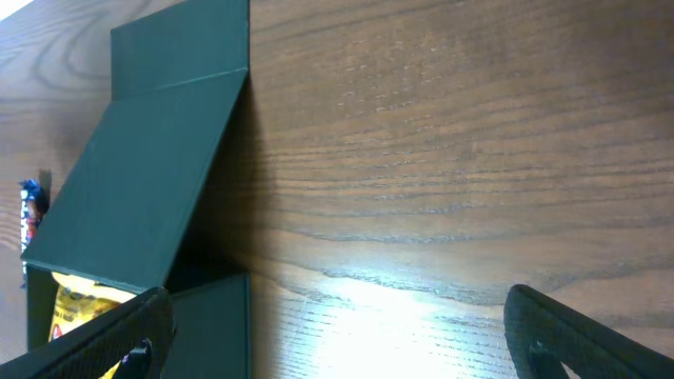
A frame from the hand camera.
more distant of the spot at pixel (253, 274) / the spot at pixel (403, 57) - the spot at pixel (253, 274)
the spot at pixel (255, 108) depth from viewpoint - 27.5 centimetres
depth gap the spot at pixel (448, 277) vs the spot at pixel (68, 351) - 14.2 centimetres
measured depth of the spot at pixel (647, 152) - 15.9 centimetres
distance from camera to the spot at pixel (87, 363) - 6.5 centimetres
